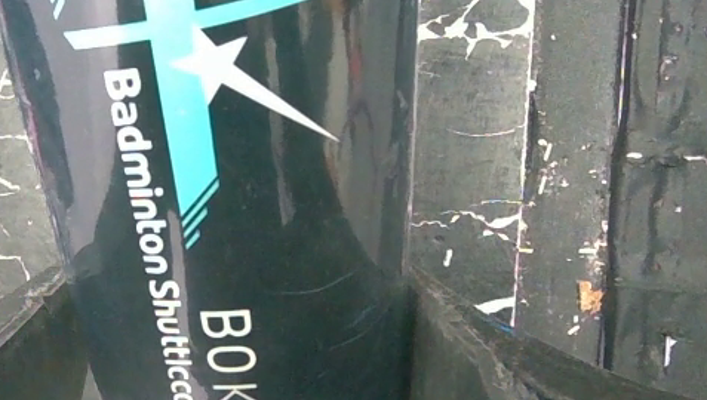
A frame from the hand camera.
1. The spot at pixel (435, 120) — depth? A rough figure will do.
28 cm.
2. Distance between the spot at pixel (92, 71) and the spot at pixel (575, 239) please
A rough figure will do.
24 cm.
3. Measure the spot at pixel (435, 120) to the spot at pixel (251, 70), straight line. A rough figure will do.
21 cm.
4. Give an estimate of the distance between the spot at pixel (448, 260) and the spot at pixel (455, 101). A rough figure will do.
7 cm.
